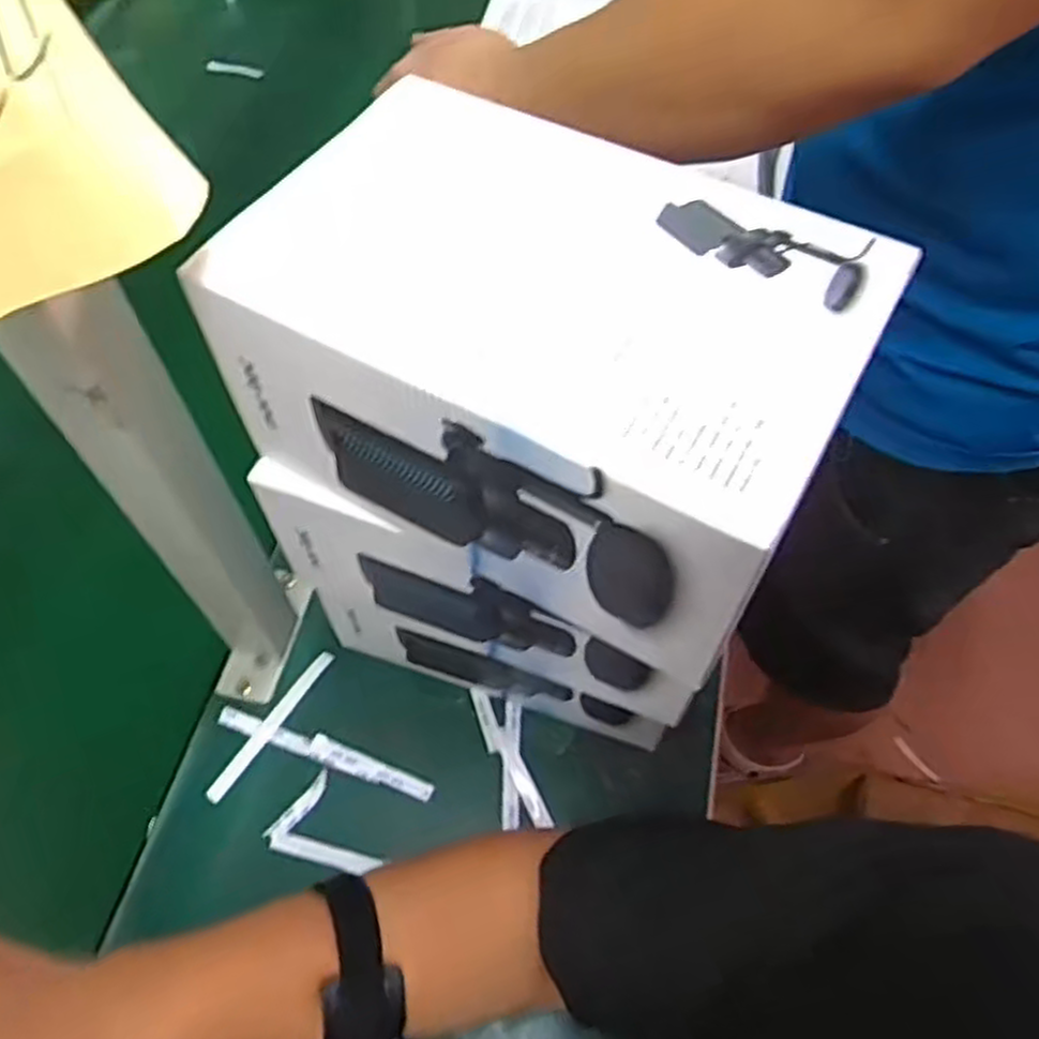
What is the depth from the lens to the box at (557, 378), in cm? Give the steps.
Opposite edges: (184, 261), (773, 551)
Physical size across the view ≈ 27.4 cm
Size in pixels = √((773 − 184)² + (551 − 261)²) = 657 px
Focal length ≈ 820 px
Distance = focal length × physical size ÷ size in pixels = 820 × 27.4 ÷ 657 = 34.2 cm
